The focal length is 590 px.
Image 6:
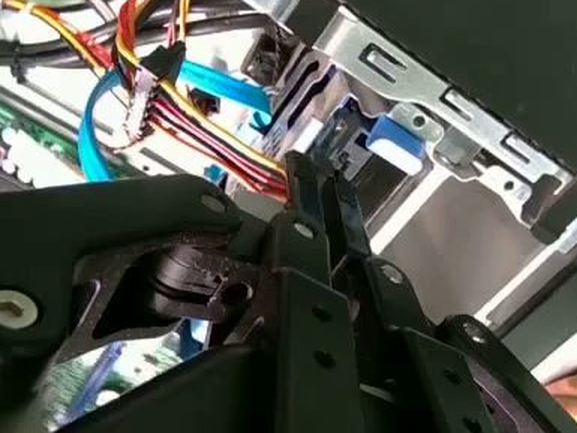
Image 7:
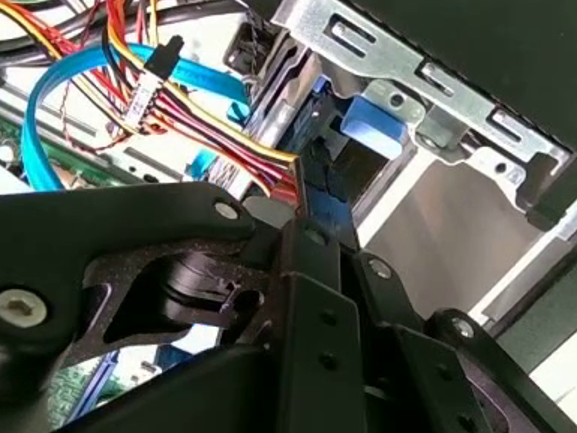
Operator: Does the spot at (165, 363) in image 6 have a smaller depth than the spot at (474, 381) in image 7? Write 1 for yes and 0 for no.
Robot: 0
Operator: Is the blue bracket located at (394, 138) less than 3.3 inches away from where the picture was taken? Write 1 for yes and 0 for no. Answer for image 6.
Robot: 0
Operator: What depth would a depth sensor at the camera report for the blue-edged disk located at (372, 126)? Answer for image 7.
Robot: 6.0 inches
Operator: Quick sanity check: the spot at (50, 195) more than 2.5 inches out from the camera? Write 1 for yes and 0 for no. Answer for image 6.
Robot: 1
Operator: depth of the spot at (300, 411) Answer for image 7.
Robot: 2.8 inches
